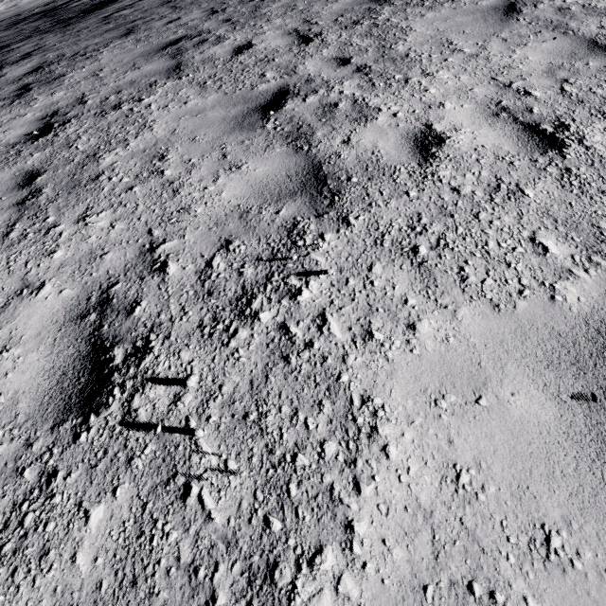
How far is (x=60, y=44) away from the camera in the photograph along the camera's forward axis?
7.95 m

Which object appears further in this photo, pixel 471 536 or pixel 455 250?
pixel 455 250

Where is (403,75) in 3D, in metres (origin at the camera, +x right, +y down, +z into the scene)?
(1.23, -2.79, 3.71)

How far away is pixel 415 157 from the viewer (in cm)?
275

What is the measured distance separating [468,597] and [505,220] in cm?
223

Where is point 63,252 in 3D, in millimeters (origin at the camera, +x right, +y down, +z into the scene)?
(-1962, -416, 2486)

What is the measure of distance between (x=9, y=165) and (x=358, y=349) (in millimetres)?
4515

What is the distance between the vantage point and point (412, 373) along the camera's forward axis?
1.66 meters

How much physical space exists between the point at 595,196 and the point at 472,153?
38.5 inches

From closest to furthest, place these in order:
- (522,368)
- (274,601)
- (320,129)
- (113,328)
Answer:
1. (274,601)
2. (522,368)
3. (113,328)
4. (320,129)

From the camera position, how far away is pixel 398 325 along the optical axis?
1.82 meters

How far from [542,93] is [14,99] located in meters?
7.72

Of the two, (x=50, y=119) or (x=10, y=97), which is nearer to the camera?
(x=50, y=119)

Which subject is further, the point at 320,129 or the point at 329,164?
the point at 320,129

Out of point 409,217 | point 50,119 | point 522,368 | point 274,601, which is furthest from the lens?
point 50,119

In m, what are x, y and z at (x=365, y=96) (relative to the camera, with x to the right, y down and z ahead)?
(0.73, -2.39, 3.50)

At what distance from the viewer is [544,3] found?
4.58 meters

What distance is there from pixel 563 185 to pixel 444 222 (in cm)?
109

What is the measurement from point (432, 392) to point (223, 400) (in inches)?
44.1

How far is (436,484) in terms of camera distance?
137cm

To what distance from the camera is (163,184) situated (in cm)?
290

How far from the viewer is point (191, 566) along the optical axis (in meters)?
1.28

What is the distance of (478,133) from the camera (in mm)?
2895
